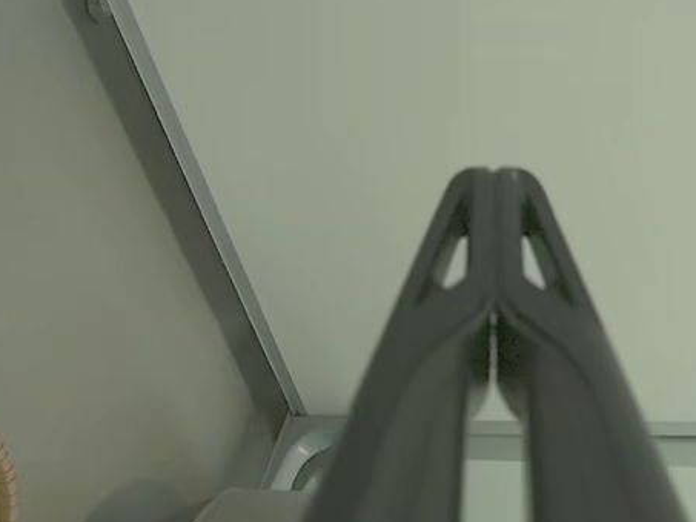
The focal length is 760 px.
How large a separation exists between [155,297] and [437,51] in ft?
1.354

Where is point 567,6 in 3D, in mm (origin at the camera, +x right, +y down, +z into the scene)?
(173, -201, 560)

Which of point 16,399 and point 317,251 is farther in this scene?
point 317,251

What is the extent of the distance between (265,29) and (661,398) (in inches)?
22.39

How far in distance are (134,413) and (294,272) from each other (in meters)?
0.206

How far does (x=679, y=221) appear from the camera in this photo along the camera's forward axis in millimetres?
661

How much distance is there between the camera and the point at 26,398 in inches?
27.03

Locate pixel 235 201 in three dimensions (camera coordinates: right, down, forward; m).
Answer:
(-0.110, -0.061, 0.789)

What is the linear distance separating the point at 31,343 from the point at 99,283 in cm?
9.3

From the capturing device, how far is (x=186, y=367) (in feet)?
2.928

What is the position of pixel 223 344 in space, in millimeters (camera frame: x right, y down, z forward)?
(-144, 98, 964)

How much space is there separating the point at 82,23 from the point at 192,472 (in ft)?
1.620

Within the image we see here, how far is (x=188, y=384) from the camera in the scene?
898 millimetres

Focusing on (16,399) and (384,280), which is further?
(384,280)

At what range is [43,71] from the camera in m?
0.694

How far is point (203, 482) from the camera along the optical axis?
0.921 meters

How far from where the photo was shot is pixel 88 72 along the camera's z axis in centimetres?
74.4

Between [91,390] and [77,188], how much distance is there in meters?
0.187

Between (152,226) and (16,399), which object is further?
(152,226)

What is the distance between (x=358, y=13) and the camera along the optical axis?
0.616 meters

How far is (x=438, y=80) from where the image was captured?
0.636m
